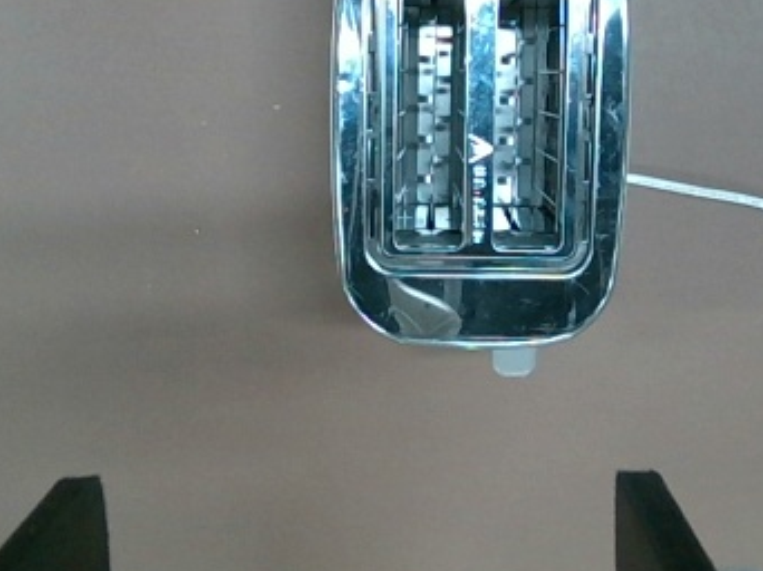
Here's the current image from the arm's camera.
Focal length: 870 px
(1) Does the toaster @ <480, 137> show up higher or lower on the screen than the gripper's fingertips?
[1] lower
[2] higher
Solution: [2]
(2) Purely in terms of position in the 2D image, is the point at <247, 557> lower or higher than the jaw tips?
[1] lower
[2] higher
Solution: [1]
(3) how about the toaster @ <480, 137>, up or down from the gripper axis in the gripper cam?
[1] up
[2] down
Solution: [1]
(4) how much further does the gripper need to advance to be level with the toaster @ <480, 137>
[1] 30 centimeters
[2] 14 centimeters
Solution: [1]
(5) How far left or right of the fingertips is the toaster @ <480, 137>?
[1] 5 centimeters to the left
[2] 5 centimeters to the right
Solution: [2]
